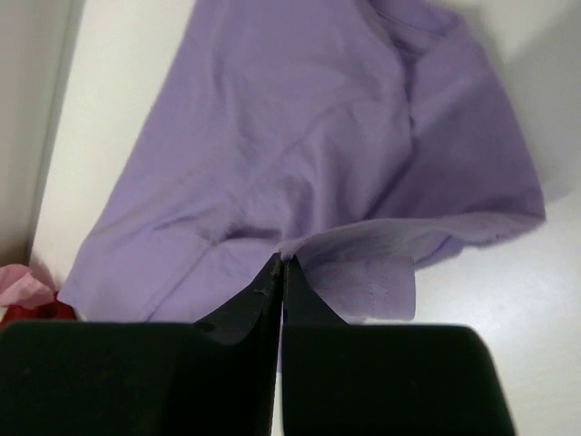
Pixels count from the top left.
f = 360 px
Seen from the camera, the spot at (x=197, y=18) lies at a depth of 270 mm.
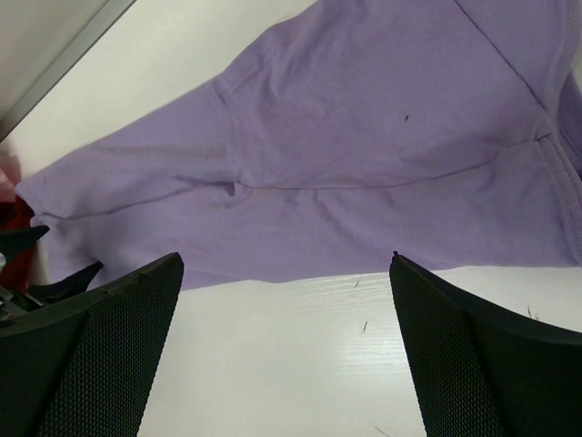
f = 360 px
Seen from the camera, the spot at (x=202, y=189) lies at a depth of 343 mm.
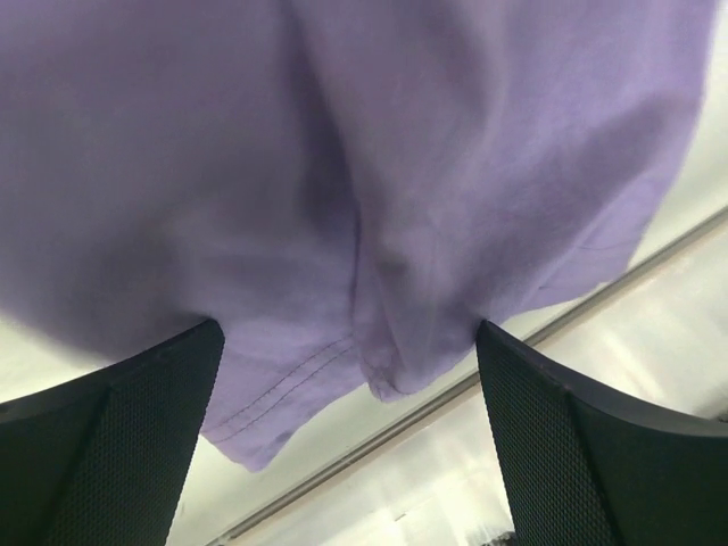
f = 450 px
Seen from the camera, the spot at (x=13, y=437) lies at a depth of 61 mm.
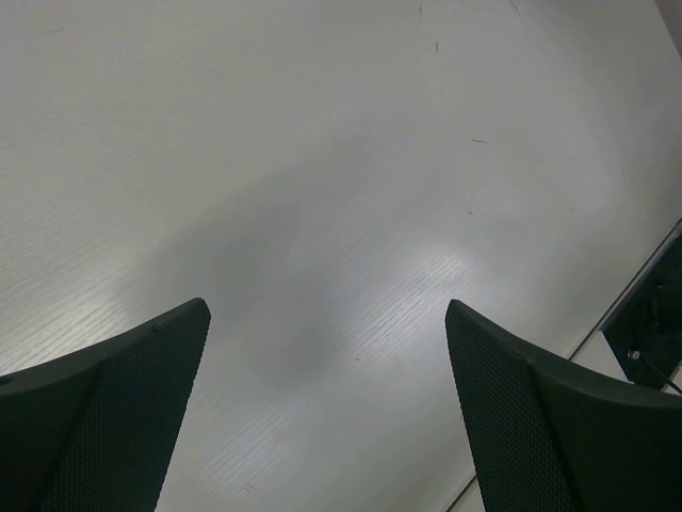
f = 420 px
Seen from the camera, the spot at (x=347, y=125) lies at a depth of 351 mm.
